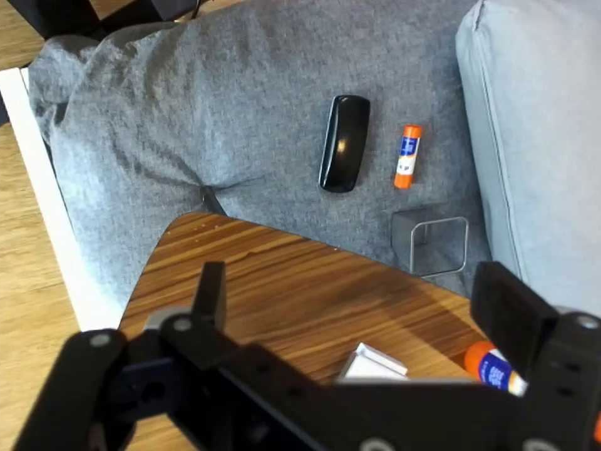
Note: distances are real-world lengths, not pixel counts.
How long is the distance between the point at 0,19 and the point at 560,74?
46.55 inches

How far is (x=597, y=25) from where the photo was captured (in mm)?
677

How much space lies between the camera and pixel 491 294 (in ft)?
0.499

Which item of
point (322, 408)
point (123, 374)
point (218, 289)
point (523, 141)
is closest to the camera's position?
point (322, 408)

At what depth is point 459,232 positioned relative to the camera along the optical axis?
818 mm

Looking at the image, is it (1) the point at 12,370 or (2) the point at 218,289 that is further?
(1) the point at 12,370

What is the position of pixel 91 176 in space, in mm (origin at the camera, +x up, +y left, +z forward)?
(77, 332, 708)

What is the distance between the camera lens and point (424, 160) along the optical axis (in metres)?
0.814

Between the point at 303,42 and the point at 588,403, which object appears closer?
the point at 588,403

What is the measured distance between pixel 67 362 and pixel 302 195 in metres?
0.694

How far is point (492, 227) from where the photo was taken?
0.800m

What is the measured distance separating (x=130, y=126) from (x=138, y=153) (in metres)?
0.045

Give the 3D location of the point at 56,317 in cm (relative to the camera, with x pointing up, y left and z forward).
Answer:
(-23.5, 62.4, 112.9)

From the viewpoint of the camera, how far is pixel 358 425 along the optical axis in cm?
7.4

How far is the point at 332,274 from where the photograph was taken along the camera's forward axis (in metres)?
0.302

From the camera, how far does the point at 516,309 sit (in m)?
0.138

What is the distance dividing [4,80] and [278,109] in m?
0.475

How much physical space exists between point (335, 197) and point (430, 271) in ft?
0.696

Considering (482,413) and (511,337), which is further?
(511,337)

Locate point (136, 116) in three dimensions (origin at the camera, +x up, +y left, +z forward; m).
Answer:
(0.173, 0.262, 0.715)

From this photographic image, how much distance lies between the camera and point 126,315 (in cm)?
27.6

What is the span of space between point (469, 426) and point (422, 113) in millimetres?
759

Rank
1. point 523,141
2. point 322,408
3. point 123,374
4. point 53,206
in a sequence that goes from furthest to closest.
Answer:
point 53,206, point 523,141, point 123,374, point 322,408
